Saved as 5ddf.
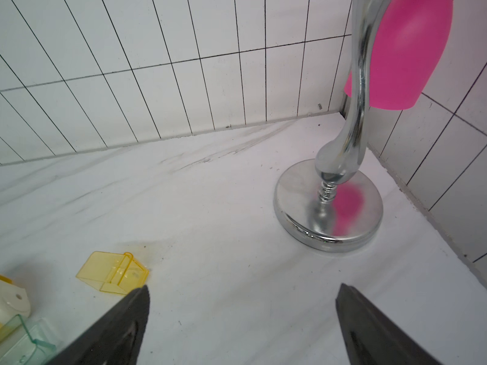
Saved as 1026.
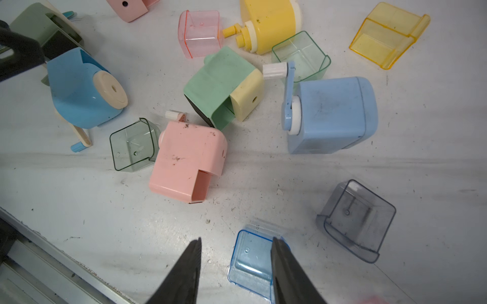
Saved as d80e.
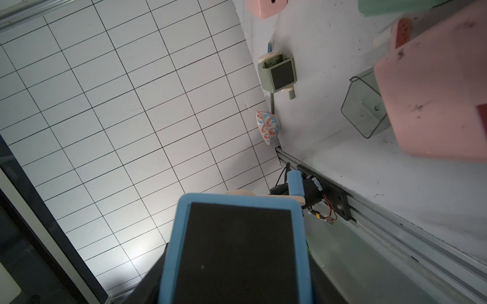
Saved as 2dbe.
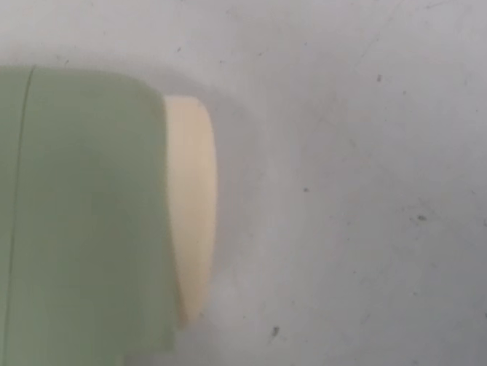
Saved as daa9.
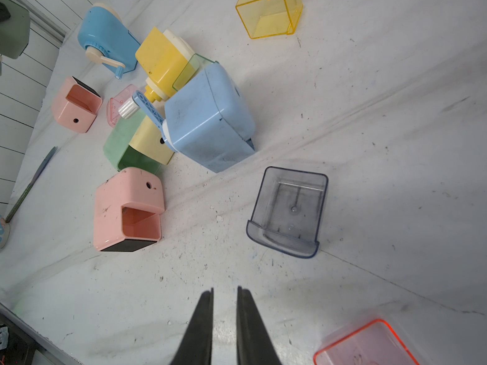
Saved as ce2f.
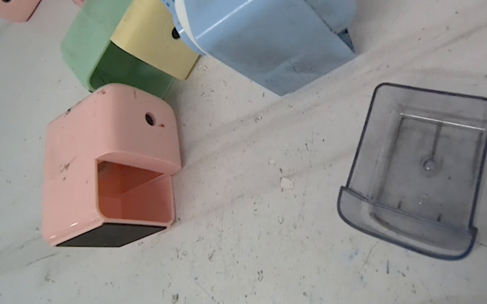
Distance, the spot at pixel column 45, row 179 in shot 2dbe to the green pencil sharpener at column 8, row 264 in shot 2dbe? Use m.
About 0.015 m
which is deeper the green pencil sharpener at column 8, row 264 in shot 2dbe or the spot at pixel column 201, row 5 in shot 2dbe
The spot at pixel column 201, row 5 in shot 2dbe
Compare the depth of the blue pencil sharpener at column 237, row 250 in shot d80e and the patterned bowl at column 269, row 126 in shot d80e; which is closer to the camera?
The blue pencil sharpener
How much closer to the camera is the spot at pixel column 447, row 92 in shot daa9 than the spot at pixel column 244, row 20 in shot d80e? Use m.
0.346 m
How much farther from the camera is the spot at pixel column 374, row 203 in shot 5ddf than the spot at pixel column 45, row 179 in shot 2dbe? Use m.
0.194 m
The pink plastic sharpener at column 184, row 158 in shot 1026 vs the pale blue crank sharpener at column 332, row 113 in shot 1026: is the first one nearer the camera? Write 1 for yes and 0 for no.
0
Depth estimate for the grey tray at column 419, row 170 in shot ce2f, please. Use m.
About 0.176 m
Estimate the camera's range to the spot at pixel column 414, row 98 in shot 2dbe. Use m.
About 0.162 m
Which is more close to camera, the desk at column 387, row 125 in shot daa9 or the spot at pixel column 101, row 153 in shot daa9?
The desk at column 387, row 125 in shot daa9
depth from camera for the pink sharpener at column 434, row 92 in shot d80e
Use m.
About 0.100 m
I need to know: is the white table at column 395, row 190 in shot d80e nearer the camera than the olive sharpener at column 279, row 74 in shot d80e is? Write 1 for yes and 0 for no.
1
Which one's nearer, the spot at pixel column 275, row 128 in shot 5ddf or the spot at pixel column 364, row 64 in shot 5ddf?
The spot at pixel column 364, row 64 in shot 5ddf
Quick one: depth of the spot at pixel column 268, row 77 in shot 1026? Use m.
About 0.142 m
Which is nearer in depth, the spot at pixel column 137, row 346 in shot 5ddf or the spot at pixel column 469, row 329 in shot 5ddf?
The spot at pixel column 137, row 346 in shot 5ddf
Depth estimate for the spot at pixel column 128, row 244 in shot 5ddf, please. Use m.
About 0.298 m
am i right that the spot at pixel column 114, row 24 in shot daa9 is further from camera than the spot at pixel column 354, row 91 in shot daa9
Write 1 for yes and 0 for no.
1
